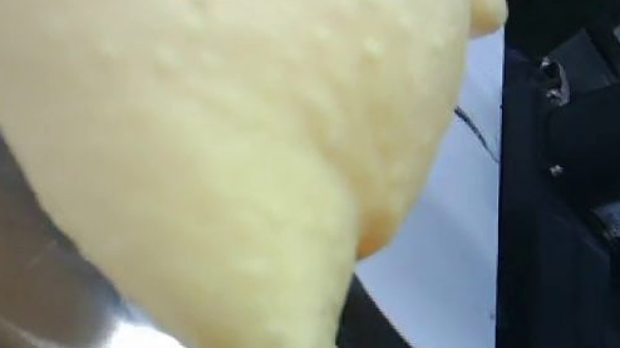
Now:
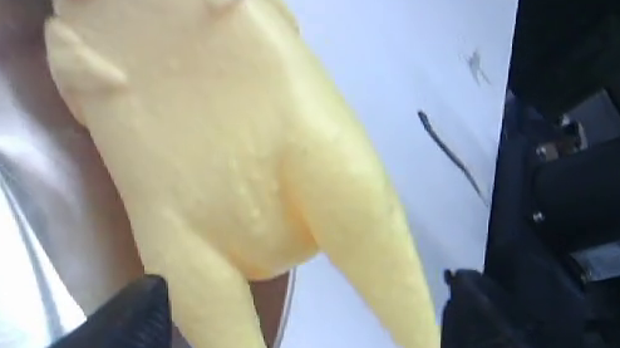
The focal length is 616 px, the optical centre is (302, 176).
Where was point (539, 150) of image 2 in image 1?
[548, 92]
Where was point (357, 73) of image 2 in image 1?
hidden
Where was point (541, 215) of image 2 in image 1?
[559, 168]
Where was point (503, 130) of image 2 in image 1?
[506, 71]
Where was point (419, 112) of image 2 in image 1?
hidden
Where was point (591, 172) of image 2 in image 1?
[616, 114]
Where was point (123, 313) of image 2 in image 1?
on the gripper
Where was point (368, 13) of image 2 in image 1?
out of view
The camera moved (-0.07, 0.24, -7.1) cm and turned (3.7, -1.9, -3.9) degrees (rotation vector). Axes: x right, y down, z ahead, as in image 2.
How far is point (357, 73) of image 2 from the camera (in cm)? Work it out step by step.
In image 1: hidden, so can't triangulate
Depth ≈ 39.8 cm
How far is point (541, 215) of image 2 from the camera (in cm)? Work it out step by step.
In image 1: (559, 168)
Lens distortion: small
With the camera's turn undone = (559, 168) rotated by (-3.7, 1.9, 3.9) degrees = (582, 226)
Disparity in x = 582 − 541 = 41 px
Pixels from centre = 582 − 302 = 280 px
Depth = (focal length × move right − pixels from centre × move ahead) / disparity = (616 × (-0.07) − 280 × (-7.1)) / 41 = (-43.12 − (-1988)) / 41 = 1944.88 / 41 = 47.4 cm
